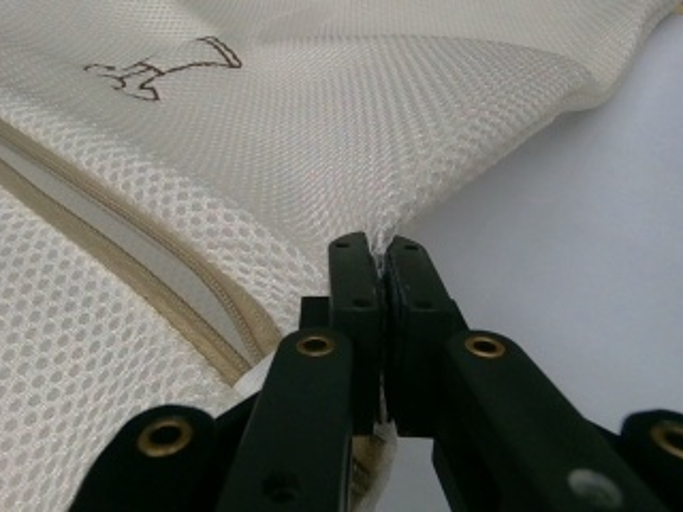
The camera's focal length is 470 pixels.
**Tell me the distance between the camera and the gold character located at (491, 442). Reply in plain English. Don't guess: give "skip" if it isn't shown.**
skip

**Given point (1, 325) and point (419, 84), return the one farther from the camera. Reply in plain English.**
When point (1, 325) and point (419, 84) are compared by camera distance, the farther is point (419, 84).

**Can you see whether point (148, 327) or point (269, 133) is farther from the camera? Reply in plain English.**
Of the pair point (148, 327) and point (269, 133), the one farther out is point (269, 133).

